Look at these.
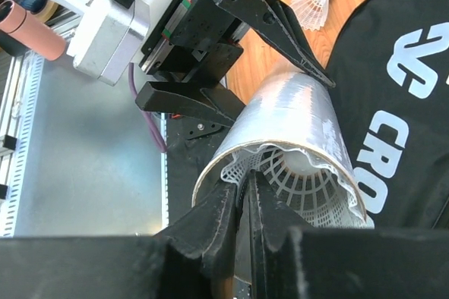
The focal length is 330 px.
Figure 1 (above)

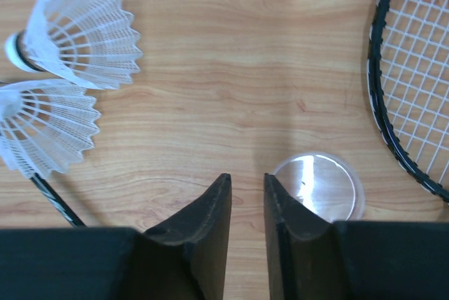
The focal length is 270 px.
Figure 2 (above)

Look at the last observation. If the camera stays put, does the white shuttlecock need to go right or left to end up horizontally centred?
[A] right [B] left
[A]
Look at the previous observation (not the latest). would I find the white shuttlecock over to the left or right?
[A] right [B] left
[A]
